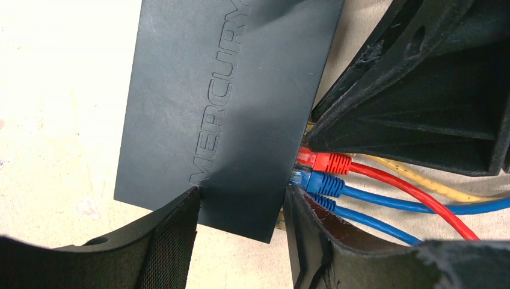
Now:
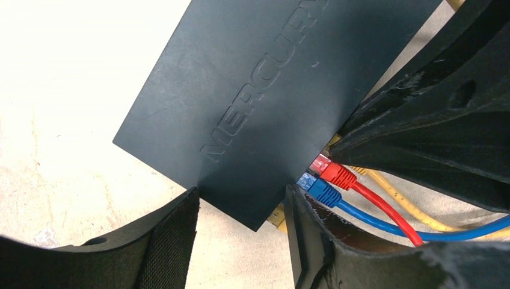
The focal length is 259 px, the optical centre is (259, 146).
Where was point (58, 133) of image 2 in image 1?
[95, 103]
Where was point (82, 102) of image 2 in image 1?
[117, 70]
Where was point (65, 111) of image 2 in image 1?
[101, 79]
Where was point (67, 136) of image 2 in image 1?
[103, 106]
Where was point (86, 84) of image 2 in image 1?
[121, 52]
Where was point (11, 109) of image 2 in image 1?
[52, 80]
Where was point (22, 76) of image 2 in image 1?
[61, 46]
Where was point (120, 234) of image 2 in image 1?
on the gripper
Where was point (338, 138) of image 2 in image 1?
moved
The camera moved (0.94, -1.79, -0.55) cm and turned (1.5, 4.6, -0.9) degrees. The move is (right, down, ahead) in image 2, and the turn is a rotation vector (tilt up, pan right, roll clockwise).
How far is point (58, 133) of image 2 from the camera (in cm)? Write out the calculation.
Same point in image 1: (95, 103)
Lens distortion: small
With the camera's turn undone = (95, 103) rotated by (-1.5, -4.6, 0.9) degrees = (66, 105)
Parallax in y = 105 - 133 = -28 px
Pixels from centre = 105 - 146 = -41 px
Depth = (focal length * move down - pixels from centre * move ahead) / parallax = (259 * (-1.79) - (-41) * (-0.55)) / (-28) = (-463.61 - 22.55) / (-28) = -486.16 / (-28) = 17.4 cm
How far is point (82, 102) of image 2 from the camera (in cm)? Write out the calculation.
Same point in image 1: (117, 70)
Lens distortion: small
With the camera's turn undone = (117, 70) rotated by (-1.5, -4.6, 0.9) degrees = (91, 71)
Parallax in y = 71 - 102 = -31 px
Pixels from centre = 71 - 146 = -75 px
Depth = (focal length * move down - pixels from centre * move ahead) / parallax = (259 * (-1.79) - (-75) * (-0.55)) / (-31) = (-463.61 - 41.25) / (-31) = -504.86 / (-31) = 16.3 cm
